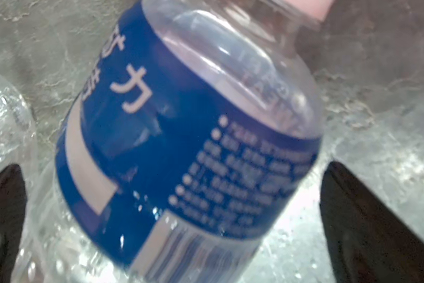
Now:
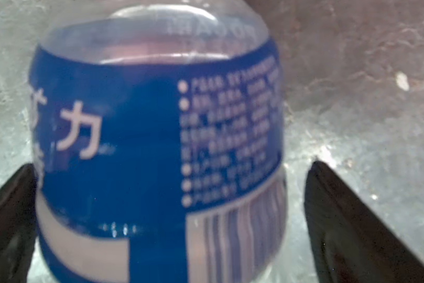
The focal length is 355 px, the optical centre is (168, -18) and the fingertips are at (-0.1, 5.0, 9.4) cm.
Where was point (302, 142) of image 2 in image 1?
[385, 144]
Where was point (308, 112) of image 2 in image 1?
[390, 113]
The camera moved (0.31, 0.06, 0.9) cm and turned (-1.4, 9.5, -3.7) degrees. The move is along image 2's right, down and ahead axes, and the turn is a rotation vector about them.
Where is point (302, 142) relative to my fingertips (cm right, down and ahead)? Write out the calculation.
Match in image 1: (385, 144)
Lens distortion: small, but non-square pixels can throw off triangulation
Estimated depth ≈ 12.6 cm
Right of the camera ≈ 4.8 cm
Down from the camera ≈ 5.3 cm
From the fingertips = (right, down, depth) − fingertips = (4.8, 5.3, 12.6) − (-0.1, 5.0, 9.4) = (4.9, 0.3, 3.2) cm
Would the fingertips close on that exact spot? no
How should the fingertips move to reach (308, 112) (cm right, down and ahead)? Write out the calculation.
Match in image 1: (390, 113)
Lens distortion: small
Corrected for the turn = (390, 113) rotated by (1.4, -9.5, 3.7) degrees = (306, 104)
Disparity in y = 104 − 112 = -8 px, too small to triangulate
Estimated depth ≈ 12.5 cm
Right of the camera ≈ 4.9 cm
Down from the camera ≈ 4.3 cm
From the fingertips = (right, down, depth) − fingertips = (4.9, 4.3, 12.5) − (-0.1, 5.0, 9.4) = (5.0, -0.7, 3.1) cm
Would the fingertips close on that exact spot? no
